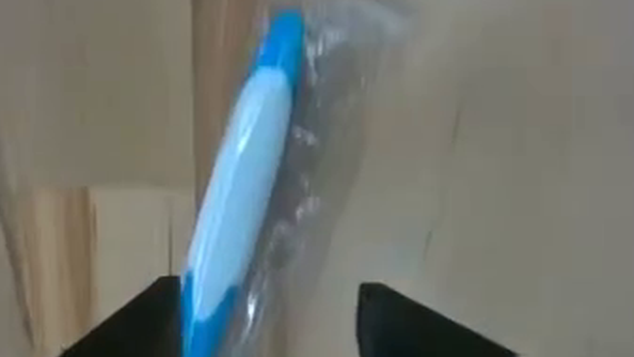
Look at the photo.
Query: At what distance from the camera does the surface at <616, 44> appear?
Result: That's 13.3 centimeters.
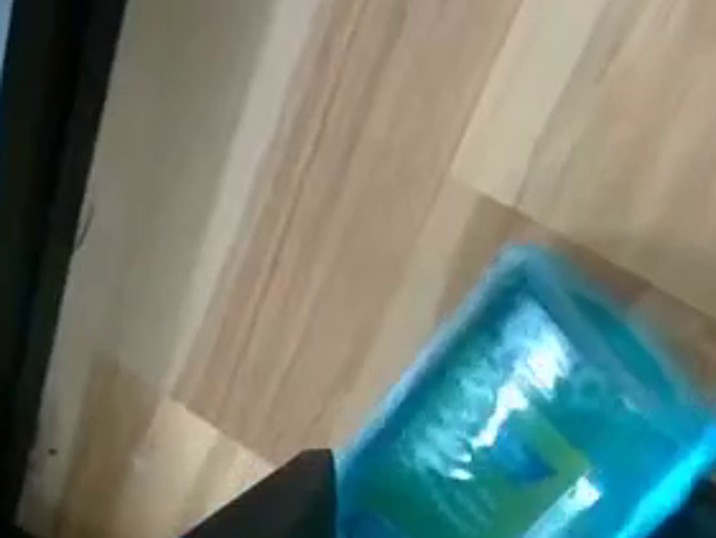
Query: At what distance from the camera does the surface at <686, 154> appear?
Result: That's 9.1 centimeters.
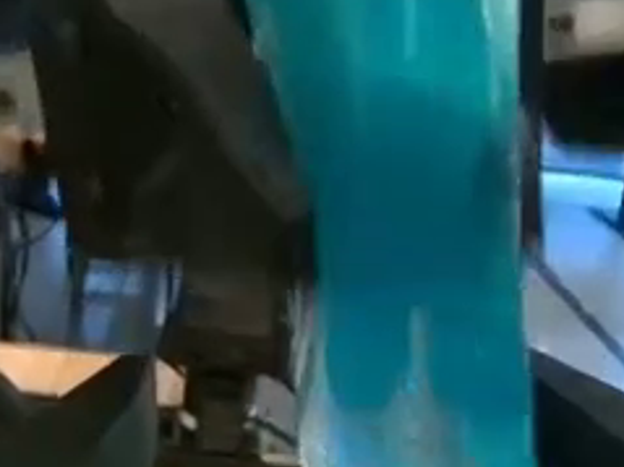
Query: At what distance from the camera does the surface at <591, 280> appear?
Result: That's 368.4 centimeters.
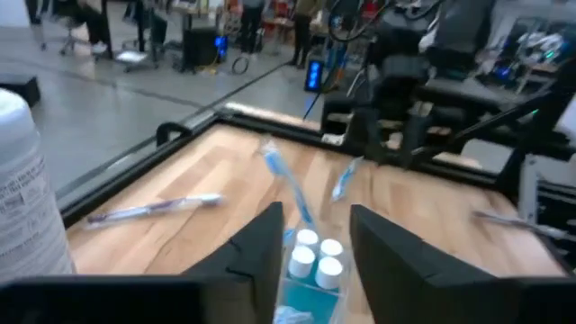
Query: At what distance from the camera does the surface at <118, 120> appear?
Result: That's 255.3 centimeters.
